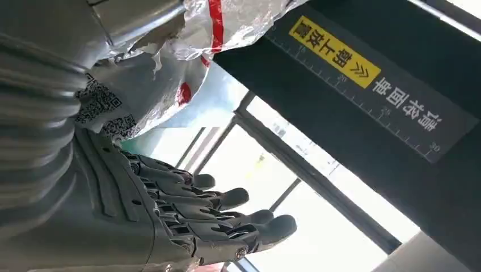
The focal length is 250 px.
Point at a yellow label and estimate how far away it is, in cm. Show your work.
Pixel: (317, 39)
Opposite edges: (295, 24), (373, 79)
Span in pixels = √((373 − 295)² + (79 − 24)²) = 95 px
Actual span ≈ 7.9 cm
Depth = focal length × actual span ÷ span in pixels = 250 × 7.9 ÷ 95 = 20.8 cm
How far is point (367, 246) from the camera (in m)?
2.47
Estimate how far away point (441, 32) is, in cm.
17.7
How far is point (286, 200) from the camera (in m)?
2.76
